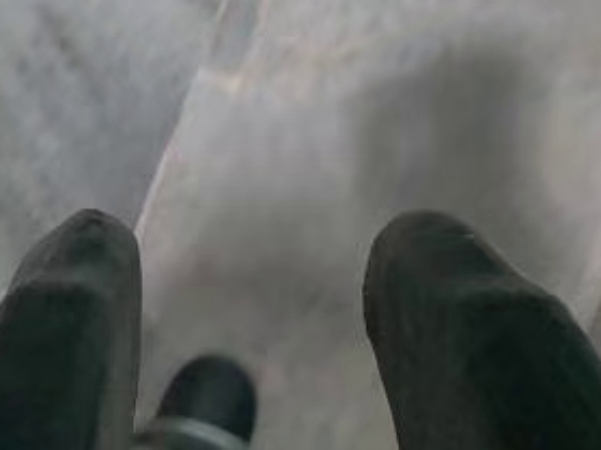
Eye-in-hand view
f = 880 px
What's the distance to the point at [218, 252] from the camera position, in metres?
About 0.623m.
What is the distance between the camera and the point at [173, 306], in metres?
About 0.624m.
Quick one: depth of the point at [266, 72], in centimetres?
About 62.7cm.
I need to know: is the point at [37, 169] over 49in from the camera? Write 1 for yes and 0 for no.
0
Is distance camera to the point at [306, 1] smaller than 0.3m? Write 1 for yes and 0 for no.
0
